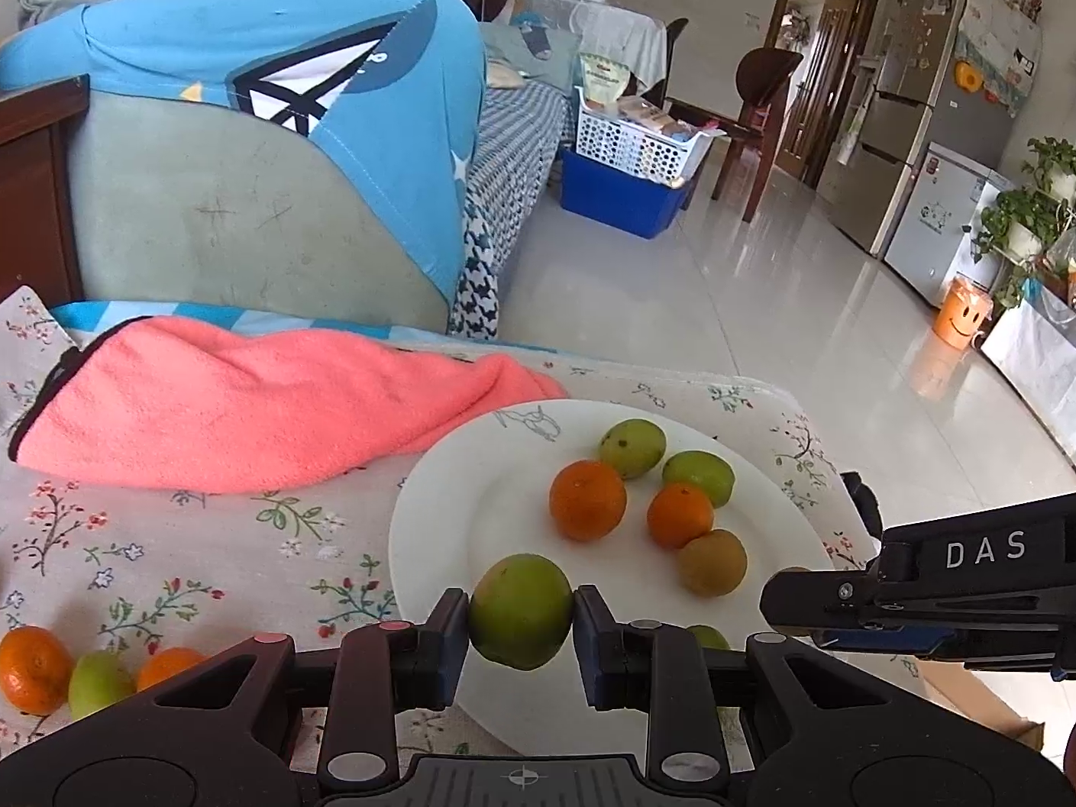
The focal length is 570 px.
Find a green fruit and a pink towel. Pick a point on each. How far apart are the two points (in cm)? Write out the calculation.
Green fruit: at (522, 605), depth ≈ 13.9 cm
Pink towel: at (170, 402), depth ≈ 23.2 cm
Offset across the image ≈ 17.9 cm
Depth offset = 23.2 - 13.9 = 9.3 cm
Distance = sqrt(offset across the image^2 + depth offset^2) = sqrt(17.9^2 + 9.3^2) = 20.2 cm
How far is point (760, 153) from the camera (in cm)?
196.2
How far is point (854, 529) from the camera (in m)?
0.30
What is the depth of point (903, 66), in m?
2.01
